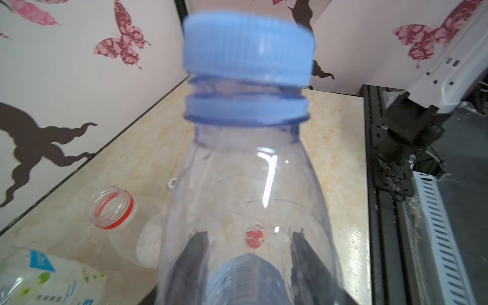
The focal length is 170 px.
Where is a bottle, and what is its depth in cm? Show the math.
Pixel: (131, 218)
Endpoints: (87, 213), (161, 237)
Size in pixels = √((161 − 87)² + (237 − 213)²) = 78 px
Actual size ≈ 7.0 cm
Distance = focal length × actual size / size in pixels = 170 × 7.0 / 78 = 15.3 cm
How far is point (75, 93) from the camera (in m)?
0.47
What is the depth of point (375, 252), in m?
0.30
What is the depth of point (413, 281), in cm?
26.7
